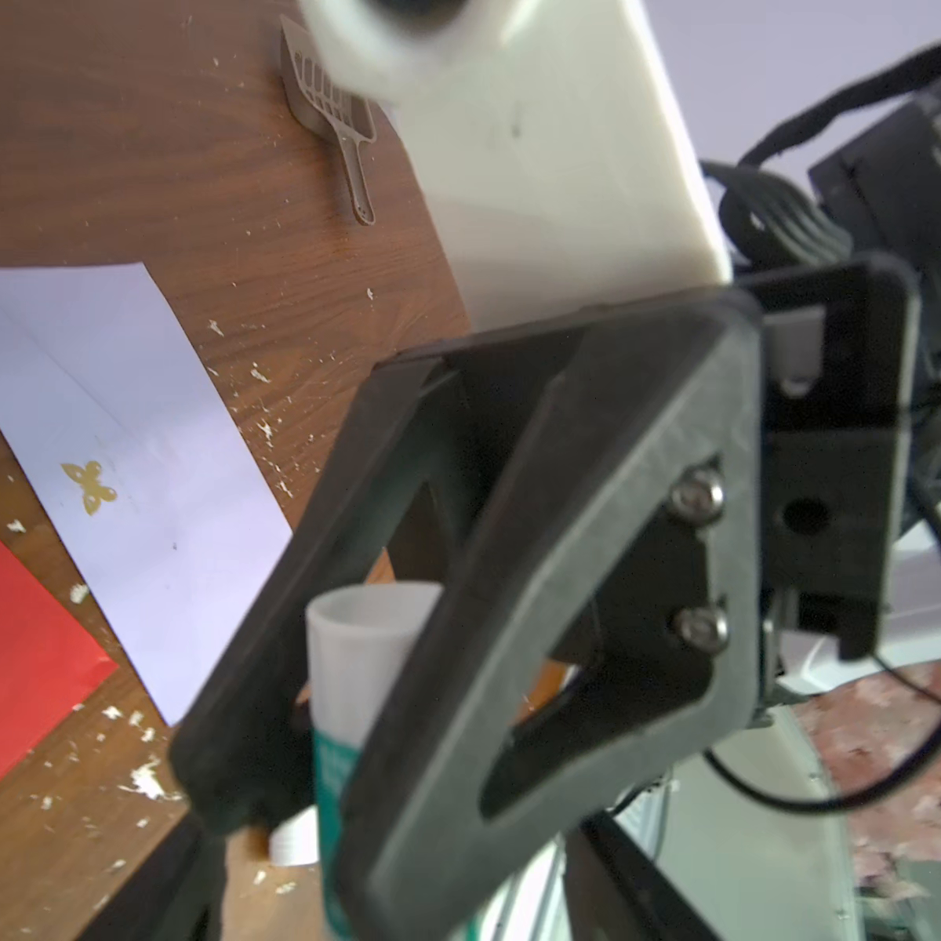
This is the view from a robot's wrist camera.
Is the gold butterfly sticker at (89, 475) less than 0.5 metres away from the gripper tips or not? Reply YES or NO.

YES.

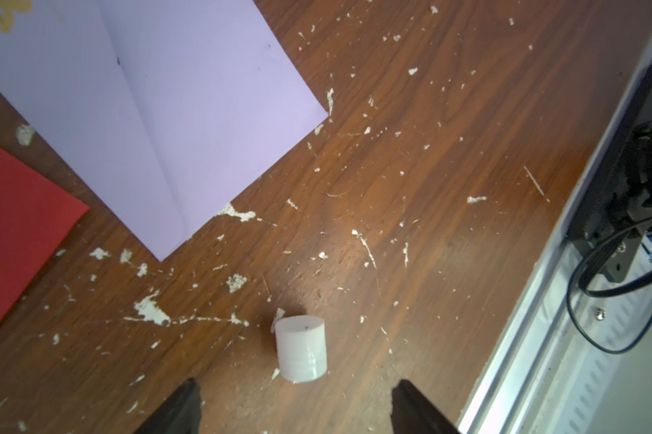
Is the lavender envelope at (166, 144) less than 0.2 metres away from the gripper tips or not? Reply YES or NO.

YES.

